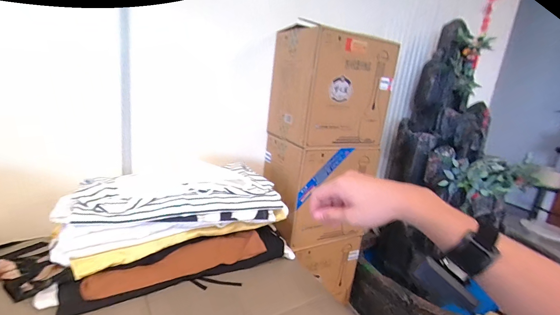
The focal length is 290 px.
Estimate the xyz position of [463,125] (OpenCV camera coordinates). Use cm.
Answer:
(85.4, -15.0, 136.6)

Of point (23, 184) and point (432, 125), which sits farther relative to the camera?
point (432, 125)

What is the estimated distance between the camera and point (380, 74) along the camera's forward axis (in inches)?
42.35

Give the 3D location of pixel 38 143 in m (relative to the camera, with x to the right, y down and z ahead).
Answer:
(-0.725, -0.042, 0.878)

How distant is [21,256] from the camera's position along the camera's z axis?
73.3 cm

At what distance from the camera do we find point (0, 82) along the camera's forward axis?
0.798 m

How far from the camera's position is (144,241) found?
0.661m

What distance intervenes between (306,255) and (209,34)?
137.9 cm

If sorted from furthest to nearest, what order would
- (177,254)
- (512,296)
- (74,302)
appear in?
1. (177,254)
2. (74,302)
3. (512,296)

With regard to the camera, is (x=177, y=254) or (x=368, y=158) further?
(x=368, y=158)

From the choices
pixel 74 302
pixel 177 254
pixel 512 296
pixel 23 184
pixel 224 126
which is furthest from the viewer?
pixel 224 126

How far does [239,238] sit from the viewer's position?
78.8 centimetres

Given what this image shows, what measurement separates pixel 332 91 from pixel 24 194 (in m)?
1.003

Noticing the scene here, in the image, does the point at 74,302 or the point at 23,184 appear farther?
the point at 23,184

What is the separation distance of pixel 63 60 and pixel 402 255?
5.000 feet

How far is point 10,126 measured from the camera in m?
0.832

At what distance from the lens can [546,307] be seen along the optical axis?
28.8 centimetres

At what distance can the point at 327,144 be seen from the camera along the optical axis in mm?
1022

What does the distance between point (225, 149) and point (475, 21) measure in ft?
5.984

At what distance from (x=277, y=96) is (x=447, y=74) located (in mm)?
898

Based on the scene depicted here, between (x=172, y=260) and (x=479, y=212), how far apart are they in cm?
135.3

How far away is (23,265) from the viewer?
0.675 metres

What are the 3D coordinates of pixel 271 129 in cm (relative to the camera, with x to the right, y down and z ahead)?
(-3.2, -10.9, 114.2)
